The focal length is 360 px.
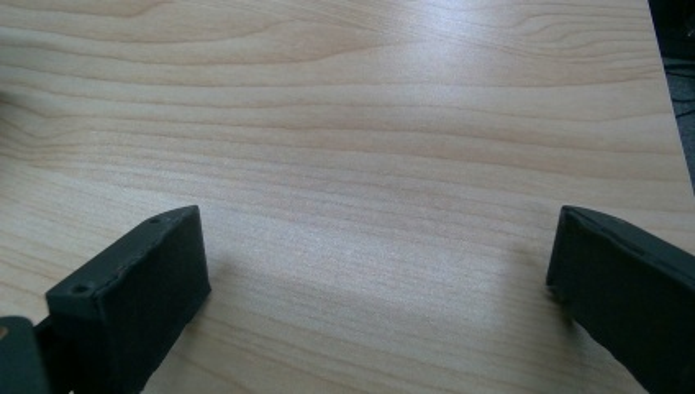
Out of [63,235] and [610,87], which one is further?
[610,87]

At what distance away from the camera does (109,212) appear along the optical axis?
0.349 ft

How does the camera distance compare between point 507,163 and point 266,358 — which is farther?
point 507,163

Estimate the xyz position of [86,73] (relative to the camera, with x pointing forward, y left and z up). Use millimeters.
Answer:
(132, 97, 46)

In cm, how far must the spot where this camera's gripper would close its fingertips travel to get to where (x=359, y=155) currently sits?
2.1

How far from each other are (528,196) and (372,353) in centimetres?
6.6

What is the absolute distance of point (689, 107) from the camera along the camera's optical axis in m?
0.126

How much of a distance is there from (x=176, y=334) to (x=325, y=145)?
2.72 inches

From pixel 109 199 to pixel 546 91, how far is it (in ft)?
0.496

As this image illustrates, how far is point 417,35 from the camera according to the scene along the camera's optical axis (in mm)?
141

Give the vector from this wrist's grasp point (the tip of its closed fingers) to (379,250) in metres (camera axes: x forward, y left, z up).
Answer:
(-0.011, -0.001, -0.009)

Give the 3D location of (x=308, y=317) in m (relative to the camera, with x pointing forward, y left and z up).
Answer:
(0.093, 0.010, -0.031)

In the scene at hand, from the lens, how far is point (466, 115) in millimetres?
122

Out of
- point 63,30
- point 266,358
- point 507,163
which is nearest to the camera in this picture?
point 266,358

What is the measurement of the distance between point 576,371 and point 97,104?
168 mm

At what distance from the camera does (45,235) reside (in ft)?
0.338

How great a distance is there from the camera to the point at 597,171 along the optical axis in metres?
0.112

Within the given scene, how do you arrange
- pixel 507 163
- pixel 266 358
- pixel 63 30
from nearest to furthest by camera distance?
pixel 266 358 < pixel 507 163 < pixel 63 30

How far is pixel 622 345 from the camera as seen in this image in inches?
2.60

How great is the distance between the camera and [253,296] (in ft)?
0.312

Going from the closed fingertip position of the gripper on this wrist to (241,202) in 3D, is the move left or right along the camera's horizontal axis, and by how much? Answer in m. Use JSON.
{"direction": "left", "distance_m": 0.040}

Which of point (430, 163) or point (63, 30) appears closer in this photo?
point (430, 163)

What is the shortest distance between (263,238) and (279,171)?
0.074 ft

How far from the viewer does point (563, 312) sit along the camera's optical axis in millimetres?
93

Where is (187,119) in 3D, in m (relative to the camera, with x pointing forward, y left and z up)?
(0.122, 0.055, 0.027)

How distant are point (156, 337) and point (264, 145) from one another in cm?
6.7

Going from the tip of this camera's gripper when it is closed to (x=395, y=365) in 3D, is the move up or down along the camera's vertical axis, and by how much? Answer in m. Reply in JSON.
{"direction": "down", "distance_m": 0.035}
